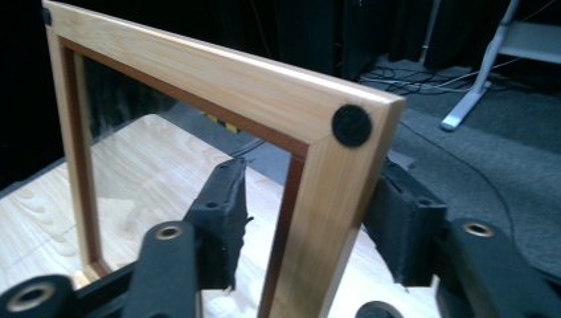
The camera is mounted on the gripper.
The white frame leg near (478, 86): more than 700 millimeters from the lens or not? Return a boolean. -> true
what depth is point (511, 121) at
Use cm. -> 138.4
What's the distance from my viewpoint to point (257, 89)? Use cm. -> 7.5
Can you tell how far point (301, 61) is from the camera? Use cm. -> 151.1
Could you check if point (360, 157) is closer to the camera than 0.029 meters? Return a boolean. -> false
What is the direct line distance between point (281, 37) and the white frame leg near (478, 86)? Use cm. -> 106.5
